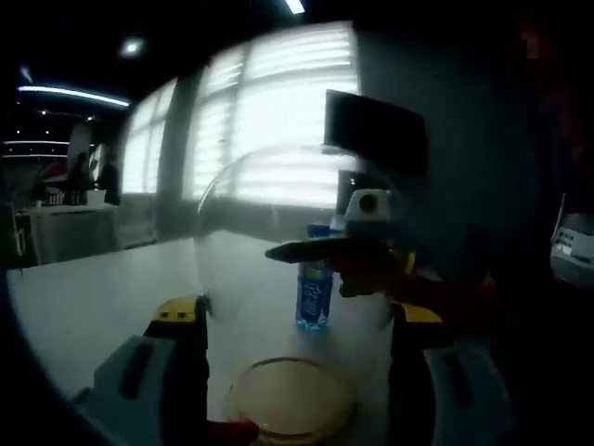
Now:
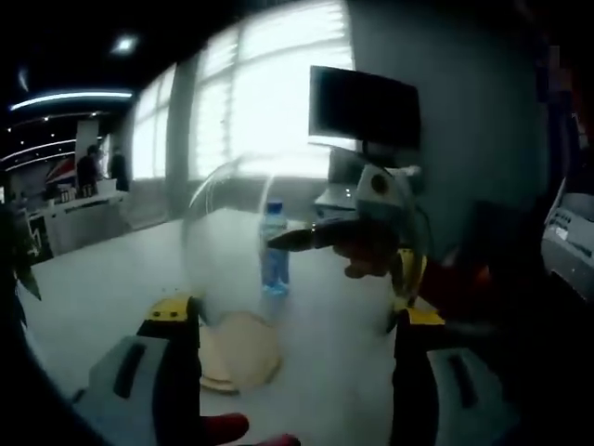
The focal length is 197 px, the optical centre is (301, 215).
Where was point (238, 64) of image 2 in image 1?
[242, 84]
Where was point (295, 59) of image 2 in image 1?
[301, 82]
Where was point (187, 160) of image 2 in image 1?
[182, 178]
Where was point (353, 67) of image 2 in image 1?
[359, 93]
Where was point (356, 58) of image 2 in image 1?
[363, 84]
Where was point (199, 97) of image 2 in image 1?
[199, 114]
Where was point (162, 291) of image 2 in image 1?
hidden
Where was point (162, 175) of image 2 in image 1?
[154, 192]
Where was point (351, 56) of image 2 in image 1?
[357, 82]
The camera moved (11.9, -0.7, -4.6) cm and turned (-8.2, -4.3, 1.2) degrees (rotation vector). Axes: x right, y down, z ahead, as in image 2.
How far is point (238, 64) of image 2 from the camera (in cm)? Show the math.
In image 1: (242, 84)
Lens distortion: too large to triangulate
Depth ≈ 147.3 cm
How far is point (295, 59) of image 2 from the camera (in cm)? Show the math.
In image 1: (301, 82)
Lens distortion: too large to triangulate
Depth ≈ 125.4 cm
